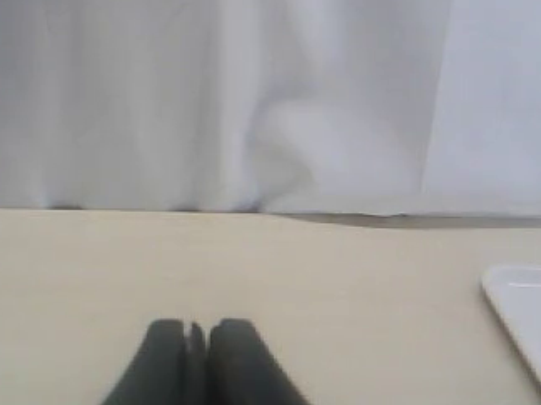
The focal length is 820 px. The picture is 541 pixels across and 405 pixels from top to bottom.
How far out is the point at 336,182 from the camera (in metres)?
0.710

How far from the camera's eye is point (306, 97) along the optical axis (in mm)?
679

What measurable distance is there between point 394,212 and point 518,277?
4.81 inches

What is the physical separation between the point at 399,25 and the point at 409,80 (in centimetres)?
4.6

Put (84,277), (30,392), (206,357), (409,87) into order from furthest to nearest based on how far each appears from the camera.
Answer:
(409,87)
(84,277)
(30,392)
(206,357)

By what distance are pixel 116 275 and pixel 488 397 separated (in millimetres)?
277

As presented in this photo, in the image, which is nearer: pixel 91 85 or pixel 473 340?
pixel 473 340

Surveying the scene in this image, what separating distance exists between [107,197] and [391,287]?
0.259 m

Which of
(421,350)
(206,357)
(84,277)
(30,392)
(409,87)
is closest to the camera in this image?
(206,357)

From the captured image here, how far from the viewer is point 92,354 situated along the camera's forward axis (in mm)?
525

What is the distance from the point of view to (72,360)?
0.517m

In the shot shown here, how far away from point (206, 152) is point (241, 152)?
1.18 inches

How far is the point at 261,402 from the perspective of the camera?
9.1cm

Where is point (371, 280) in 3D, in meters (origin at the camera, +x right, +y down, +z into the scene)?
(0.076, 0.060, 0.633)

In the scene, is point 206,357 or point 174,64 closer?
point 206,357

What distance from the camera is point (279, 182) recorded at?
2.339ft

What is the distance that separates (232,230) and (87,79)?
17.5cm

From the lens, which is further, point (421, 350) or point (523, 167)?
point (523, 167)

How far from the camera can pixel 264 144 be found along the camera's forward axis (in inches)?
27.52

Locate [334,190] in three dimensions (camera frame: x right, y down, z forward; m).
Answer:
(0.055, -0.010, 0.714)

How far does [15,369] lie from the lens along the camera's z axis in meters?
0.506

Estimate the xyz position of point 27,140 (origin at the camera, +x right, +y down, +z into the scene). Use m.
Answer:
(-0.207, -0.053, 0.688)

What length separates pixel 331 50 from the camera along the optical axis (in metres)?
0.662
